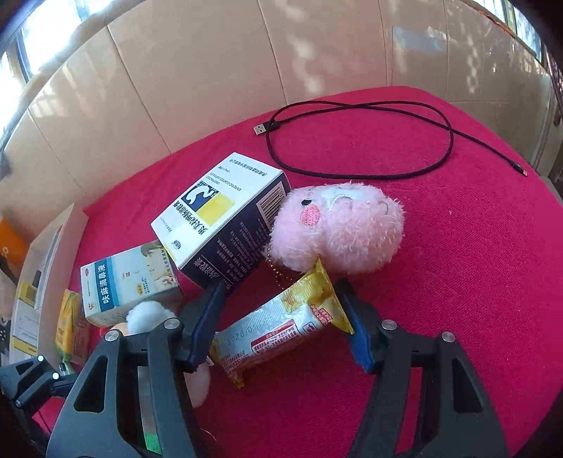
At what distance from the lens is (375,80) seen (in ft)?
0.93

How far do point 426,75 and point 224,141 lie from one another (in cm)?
42.2

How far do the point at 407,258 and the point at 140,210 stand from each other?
0.28 metres

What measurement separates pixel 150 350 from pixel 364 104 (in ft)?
1.07

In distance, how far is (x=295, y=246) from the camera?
0.344 ft

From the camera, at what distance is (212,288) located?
0.10 m

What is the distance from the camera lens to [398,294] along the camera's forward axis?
112 millimetres

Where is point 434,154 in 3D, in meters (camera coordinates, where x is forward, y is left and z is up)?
(0.168, -0.157, 0.076)

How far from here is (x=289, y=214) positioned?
0.368 ft

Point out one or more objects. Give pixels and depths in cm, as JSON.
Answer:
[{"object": "snack packet", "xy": [274, 331], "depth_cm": 9.1}]

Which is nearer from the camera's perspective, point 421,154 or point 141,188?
point 421,154

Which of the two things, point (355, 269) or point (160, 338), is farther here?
point (355, 269)

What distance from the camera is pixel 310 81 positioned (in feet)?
0.89

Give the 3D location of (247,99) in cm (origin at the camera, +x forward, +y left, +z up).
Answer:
(27.4, 4.6, 19.2)

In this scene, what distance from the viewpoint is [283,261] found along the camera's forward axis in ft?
0.37

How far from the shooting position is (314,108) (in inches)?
10.49

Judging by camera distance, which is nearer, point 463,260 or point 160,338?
point 160,338

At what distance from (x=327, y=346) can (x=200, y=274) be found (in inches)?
3.17
